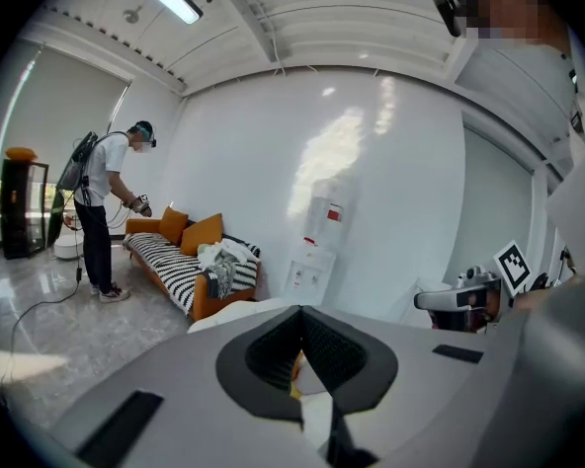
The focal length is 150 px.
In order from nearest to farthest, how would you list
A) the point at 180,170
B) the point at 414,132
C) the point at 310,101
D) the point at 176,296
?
the point at 176,296 → the point at 414,132 → the point at 310,101 → the point at 180,170

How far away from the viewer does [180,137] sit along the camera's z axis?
181.3 centimetres

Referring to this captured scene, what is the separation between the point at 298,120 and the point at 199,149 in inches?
53.55

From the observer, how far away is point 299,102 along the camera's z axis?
1.227 meters

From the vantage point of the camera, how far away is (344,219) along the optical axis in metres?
1.154

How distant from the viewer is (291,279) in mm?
985

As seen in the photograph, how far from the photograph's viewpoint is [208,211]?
159.5cm

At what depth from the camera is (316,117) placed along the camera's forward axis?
1.186 m

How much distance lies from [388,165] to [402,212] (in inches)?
15.86

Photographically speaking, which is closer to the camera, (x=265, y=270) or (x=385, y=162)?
(x=385, y=162)

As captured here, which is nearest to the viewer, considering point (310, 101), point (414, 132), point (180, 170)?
point (414, 132)

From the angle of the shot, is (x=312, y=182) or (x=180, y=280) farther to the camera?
(x=312, y=182)

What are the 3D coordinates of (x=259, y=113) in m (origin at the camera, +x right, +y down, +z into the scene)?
(-0.374, -1.335, 1.370)

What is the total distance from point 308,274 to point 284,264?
0.432 m

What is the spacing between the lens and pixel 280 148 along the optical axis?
130.4 cm

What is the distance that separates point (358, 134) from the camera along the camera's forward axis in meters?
1.082

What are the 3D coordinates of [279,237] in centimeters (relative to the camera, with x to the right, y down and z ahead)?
(-12.0, 3.1, 133.3)

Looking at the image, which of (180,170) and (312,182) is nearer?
(312,182)

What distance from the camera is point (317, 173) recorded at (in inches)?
47.52

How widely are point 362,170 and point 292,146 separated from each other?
0.665m

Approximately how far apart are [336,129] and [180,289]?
176.8 cm

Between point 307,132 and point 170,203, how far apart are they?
211.5 cm

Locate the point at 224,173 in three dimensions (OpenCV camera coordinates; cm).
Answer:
(-74.7, -66.9, 150.9)
